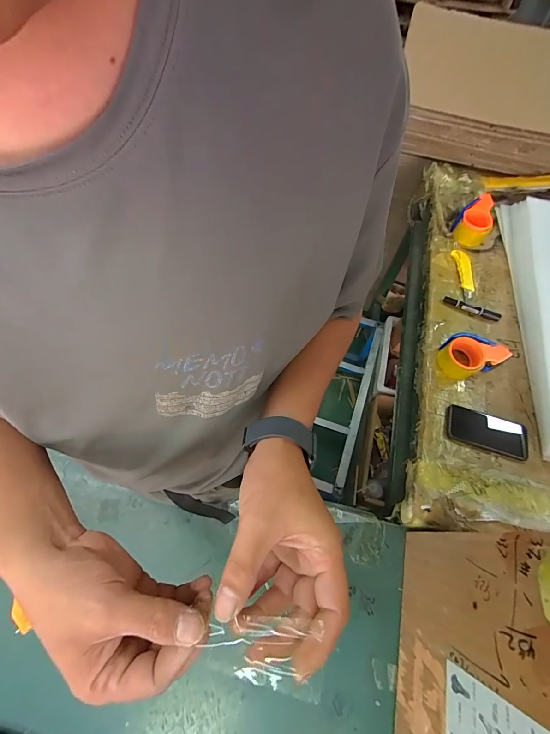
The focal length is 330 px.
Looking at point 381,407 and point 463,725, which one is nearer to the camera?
point 463,725

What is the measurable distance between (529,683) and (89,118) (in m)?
0.57

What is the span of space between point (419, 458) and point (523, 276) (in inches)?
21.65

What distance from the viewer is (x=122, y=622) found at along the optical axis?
0.717 ft

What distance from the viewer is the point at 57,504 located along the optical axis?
288 millimetres

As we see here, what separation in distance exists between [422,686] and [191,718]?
38.4cm

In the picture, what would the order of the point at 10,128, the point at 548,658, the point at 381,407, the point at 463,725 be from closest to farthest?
the point at 10,128
the point at 548,658
the point at 463,725
the point at 381,407

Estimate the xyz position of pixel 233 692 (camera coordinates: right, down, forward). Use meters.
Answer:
(-0.071, 0.556, 0.563)

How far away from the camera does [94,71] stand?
5.08 inches

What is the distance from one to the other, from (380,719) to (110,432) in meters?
0.69

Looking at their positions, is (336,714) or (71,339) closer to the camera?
(71,339)

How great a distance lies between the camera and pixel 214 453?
1.202 ft

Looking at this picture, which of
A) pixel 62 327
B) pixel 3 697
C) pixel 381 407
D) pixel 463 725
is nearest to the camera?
pixel 62 327

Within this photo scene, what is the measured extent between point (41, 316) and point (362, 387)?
3.502ft

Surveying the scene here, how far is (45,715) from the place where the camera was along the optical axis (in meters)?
0.55

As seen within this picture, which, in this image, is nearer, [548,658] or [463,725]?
[548,658]

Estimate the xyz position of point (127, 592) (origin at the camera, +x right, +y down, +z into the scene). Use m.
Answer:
(-0.102, 0.155, 0.227)

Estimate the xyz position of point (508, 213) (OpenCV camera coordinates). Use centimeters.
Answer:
(68.5, -45.1, 96.3)

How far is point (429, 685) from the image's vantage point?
19.21 inches

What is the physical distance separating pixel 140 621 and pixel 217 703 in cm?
52.7

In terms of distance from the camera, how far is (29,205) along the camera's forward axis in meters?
0.15

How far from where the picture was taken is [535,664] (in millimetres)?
328

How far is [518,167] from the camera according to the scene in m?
0.99
